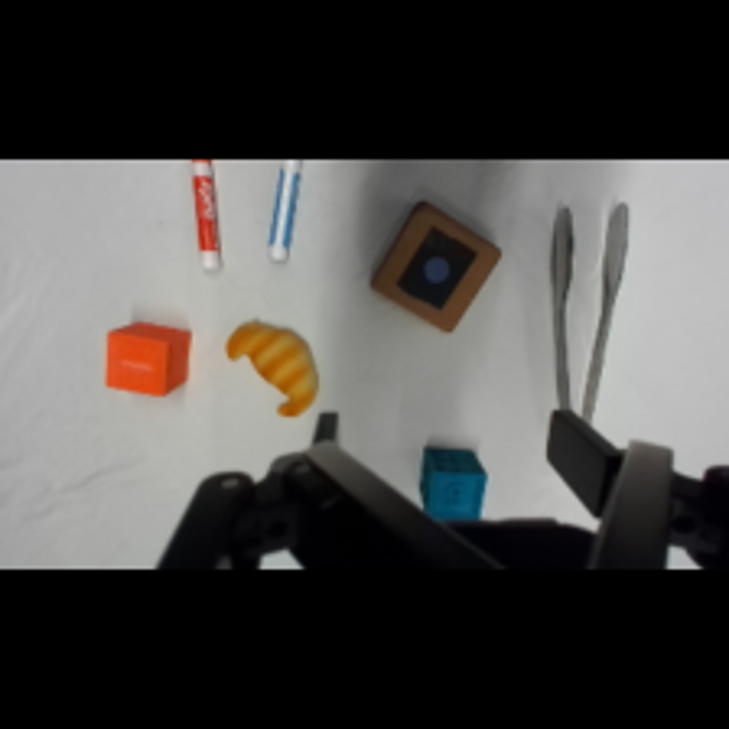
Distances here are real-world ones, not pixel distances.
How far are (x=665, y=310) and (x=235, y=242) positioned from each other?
0.443 metres

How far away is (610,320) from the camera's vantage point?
1.345 feet

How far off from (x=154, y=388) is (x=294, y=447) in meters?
0.156

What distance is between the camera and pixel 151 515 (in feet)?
1.529

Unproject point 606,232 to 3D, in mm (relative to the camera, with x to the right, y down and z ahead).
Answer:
(237, -135, 388)

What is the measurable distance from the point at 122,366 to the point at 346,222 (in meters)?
0.252

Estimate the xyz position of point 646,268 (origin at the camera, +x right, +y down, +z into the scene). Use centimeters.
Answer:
(28.2, -10.2, 39.7)

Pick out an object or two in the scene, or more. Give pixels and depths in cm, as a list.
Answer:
- blue cube (453, 483): 39.8 cm
- wooden block (434, 265): 35.7 cm

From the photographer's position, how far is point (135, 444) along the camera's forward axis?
442 mm

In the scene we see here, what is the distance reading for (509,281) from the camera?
0.399 metres

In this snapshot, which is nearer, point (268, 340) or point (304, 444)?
point (268, 340)

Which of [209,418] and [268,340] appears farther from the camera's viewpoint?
[209,418]

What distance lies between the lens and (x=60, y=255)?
0.389 m

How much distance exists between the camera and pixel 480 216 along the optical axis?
38.3 centimetres

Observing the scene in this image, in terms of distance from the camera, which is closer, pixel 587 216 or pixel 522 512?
pixel 587 216

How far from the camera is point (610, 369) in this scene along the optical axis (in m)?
0.424

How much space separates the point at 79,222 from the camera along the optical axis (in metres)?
0.381

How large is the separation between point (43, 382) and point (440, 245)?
0.437m
